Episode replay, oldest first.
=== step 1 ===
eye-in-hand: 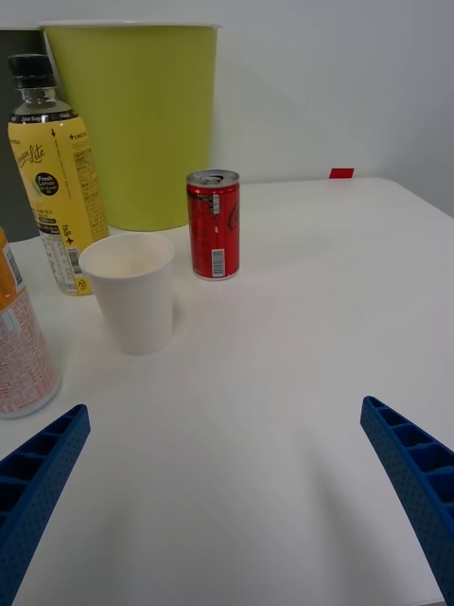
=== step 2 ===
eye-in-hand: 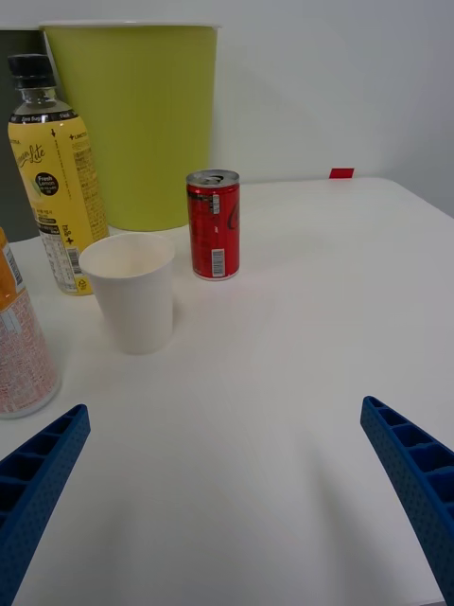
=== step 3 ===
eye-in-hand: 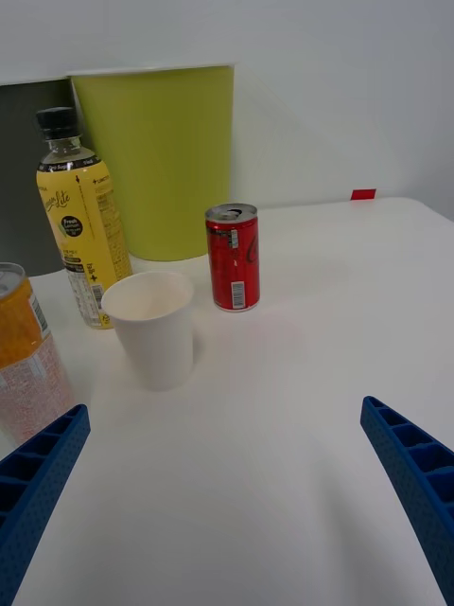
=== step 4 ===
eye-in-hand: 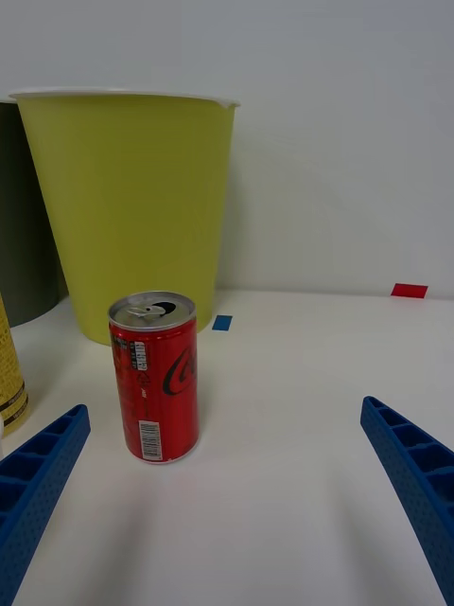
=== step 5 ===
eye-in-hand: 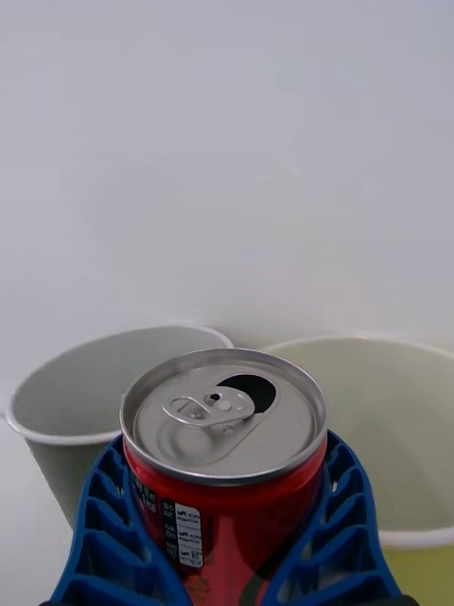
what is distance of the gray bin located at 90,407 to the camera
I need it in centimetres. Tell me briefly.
It's about 39.4cm away.

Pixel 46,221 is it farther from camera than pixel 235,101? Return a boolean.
True

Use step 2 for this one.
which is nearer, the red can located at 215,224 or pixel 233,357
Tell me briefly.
Pixel 233,357 is closest.

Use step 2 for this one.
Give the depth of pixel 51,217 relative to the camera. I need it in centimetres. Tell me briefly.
Close to 32.8cm.

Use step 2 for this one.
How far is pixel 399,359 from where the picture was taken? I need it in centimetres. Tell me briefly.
The camera is 29.8cm from pixel 399,359.

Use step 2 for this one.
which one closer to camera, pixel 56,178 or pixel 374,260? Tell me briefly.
Pixel 56,178 is in front.

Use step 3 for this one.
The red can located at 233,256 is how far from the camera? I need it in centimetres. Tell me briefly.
Roughly 36.0cm.

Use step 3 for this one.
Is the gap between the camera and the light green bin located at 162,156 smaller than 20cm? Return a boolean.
False

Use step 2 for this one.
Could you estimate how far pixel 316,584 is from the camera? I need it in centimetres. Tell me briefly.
Maybe 17.6cm.

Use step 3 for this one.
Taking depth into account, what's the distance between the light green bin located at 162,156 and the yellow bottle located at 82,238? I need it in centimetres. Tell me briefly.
It's about 16.2cm.

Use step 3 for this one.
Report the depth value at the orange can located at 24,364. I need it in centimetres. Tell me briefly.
Approximately 22.2cm.

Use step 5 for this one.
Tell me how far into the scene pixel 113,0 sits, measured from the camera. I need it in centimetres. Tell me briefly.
About 34.6cm.

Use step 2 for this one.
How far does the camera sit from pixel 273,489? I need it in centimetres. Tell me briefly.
It's about 21.4cm away.

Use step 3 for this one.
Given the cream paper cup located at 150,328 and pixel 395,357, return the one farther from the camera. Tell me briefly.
Pixel 395,357 is farther.

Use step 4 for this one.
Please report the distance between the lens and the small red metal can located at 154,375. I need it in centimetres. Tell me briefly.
Close to 21.2cm.

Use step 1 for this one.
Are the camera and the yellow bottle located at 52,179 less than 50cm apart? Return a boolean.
True

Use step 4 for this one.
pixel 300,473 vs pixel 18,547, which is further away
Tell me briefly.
Pixel 300,473, by depth.

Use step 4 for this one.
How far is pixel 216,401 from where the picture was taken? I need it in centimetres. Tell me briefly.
Somewhere near 30.5cm.

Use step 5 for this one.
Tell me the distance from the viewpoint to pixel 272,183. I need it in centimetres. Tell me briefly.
Depth: 34.5cm.

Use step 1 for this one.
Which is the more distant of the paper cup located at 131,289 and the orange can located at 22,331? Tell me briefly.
The paper cup is further away.

